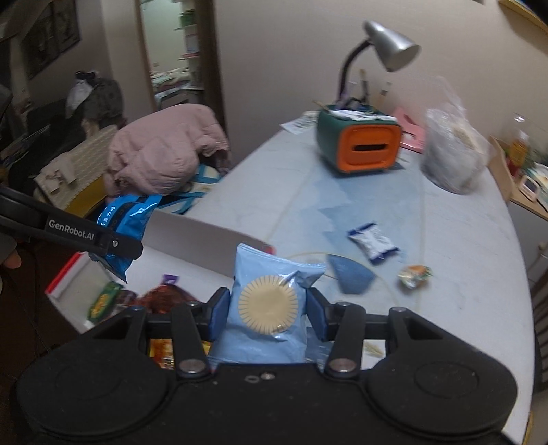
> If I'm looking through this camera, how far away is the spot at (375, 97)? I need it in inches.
Approximately 33.3 in.
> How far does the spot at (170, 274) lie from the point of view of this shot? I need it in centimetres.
Approximately 41.0 cm.
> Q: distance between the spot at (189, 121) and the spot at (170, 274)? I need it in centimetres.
Approximately 80.1 cm.
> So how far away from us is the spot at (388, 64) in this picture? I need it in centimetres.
Approximately 53.2 cm.
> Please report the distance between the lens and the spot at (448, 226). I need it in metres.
Approximately 0.470 m.
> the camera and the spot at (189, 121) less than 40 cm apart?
No.
